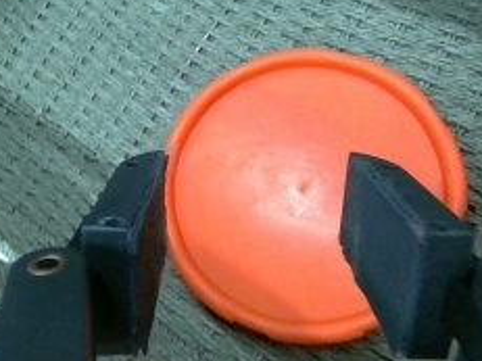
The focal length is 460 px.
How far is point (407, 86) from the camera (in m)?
0.22
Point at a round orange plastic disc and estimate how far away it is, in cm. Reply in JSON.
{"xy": [314, 105], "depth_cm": 23.4}
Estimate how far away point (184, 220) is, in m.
0.23
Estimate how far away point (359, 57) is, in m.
0.23
